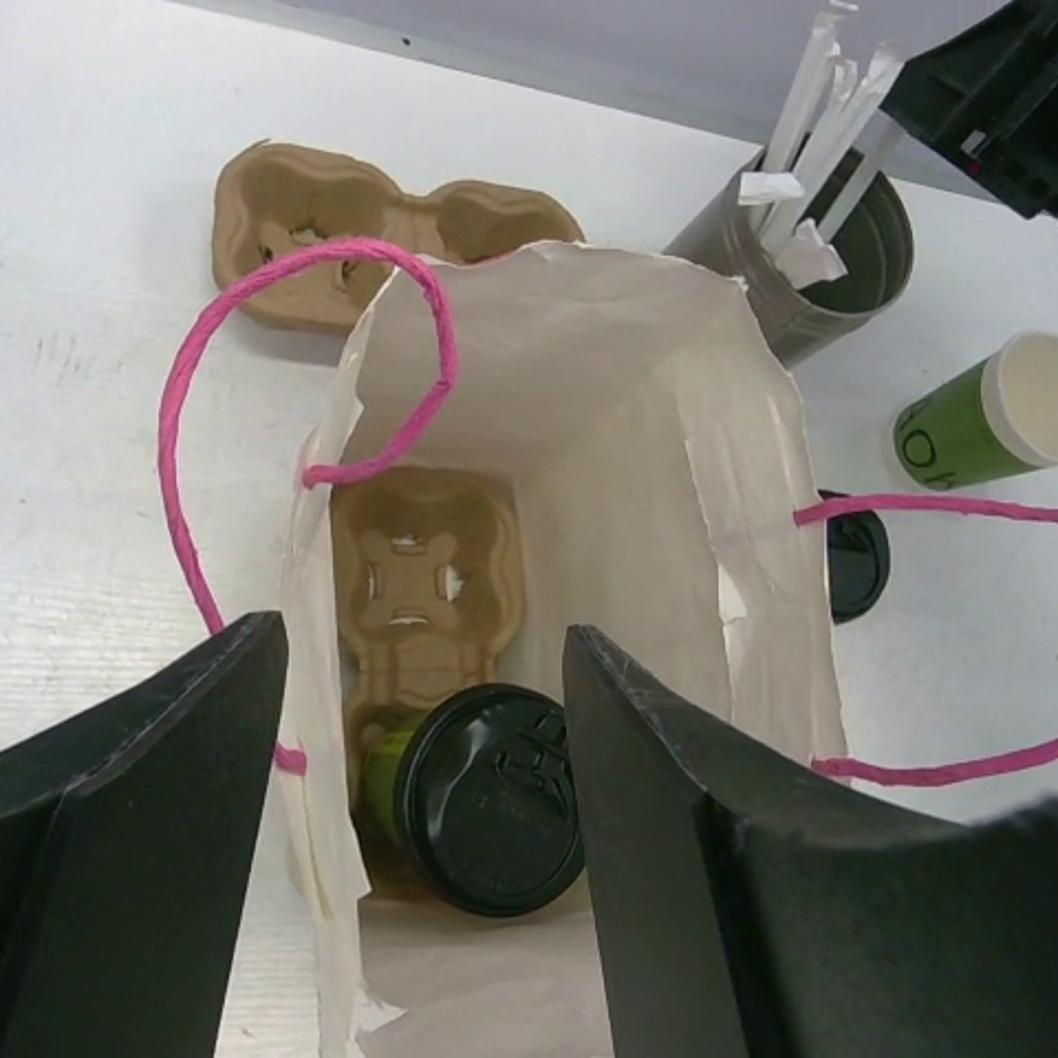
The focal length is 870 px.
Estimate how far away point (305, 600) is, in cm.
24.4
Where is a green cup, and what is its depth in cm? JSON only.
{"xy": [1023, 413], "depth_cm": 51.3}
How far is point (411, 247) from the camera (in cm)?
48.2
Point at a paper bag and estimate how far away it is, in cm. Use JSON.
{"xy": [622, 391], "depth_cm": 33.7}
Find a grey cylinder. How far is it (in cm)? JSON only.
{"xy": [799, 320], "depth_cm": 43.5}
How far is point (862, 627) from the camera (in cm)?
57.7
